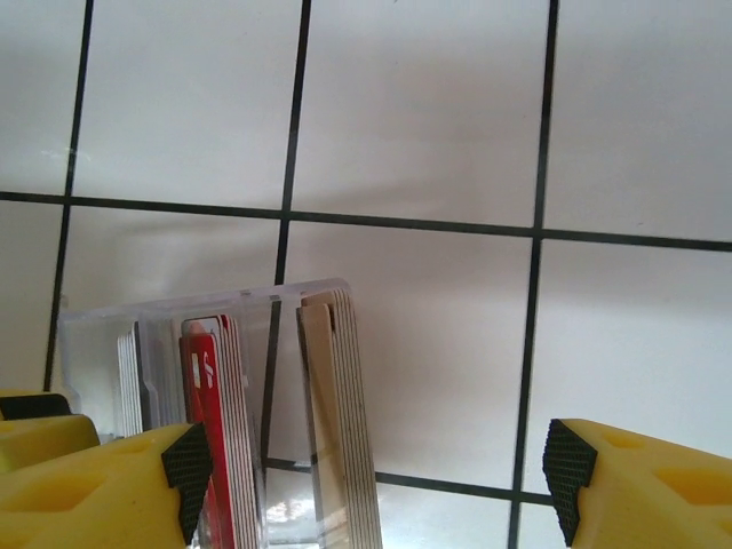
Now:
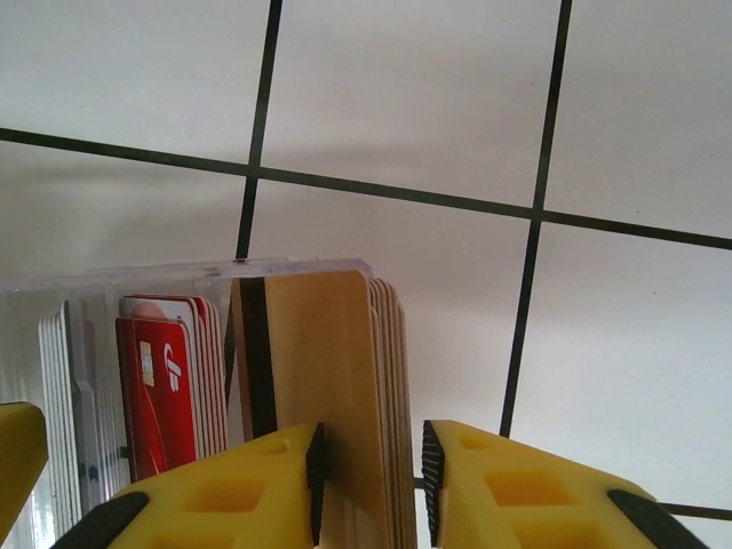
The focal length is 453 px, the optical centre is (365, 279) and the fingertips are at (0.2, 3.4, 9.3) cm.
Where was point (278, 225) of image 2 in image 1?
[307, 258]
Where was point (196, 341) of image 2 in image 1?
[221, 347]
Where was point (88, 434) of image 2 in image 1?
[153, 423]
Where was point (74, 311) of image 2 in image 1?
[142, 329]
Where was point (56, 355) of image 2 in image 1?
[129, 362]
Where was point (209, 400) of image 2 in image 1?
[235, 394]
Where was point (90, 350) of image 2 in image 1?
[157, 360]
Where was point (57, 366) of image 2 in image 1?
[130, 371]
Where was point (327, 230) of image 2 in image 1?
[349, 259]
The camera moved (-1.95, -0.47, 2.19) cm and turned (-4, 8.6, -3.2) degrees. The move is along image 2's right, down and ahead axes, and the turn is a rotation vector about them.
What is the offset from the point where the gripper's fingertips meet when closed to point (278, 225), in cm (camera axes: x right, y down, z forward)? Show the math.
Match in image 1: (307, 258)
Lens distortion: small
With the camera's turn undone = (307, 258) rotated by (4, -8.6, 3.2) degrees = (238, 220)
Shift in x = 238 - 278 = -40 px
Pixels from centre = 238 - 365 = -127 px
Depth = (focal length * move right - pixels from centre * move ahead) / shift = (453 * (-1.95) - (-127) * 2.19) / (-40) = (-883.35 - (-278.13)) / (-40) = -605.22 / (-40) = 15.1 cm
Right of the camera = (x - centre x) * depth / focal length = (278 - 365) * 15.1 / 453 = -2.9 cm
Down from the camera = (y - centre y) * depth / focal length = (225 - 279) * 15.1 / 453 = -1.8 cm
From the fingertips = (right, down, depth) - fingertips = (-2.9, -1.8, 15.1) - (0.2, 3.4, 9.3) = (-3.1, -5.2, 5.8) cm
Between the fingers? no
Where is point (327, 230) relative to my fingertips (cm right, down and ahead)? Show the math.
Match in image 1: (349, 259)
Lens distortion: small
With the camera's turn undone = (349, 259) rotated by (4, -8.6, 3.2) degrees = (282, 224)
Shift in x = 282 - 327 = -45 px
Pixels from centre = 282 - 365 = -83 px
Depth = (focal length * move right - pixels from centre * move ahead) / shift = (453 * (-1.95) - (-83) * 2.19) / (-45) = (-883.35 - (-181.77)) / (-45) = -701.58 / (-45) = 15.6 cm
Right of the camera = (x - centre x) * depth / focal length = (327 - 365) * 15.6 / 453 = -1.3 cm
Down from the camera = (y - centre y) * depth / focal length = (230 - 279) * 15.6 / 453 = -1.7 cm
From the fingertips = (right, down, depth) - fingertips = (-1.3, -1.7, 15.6) - (0.2, 3.4, 9.3) = (-1.5, -5.1, 6.3) cm
Between the fingers? no
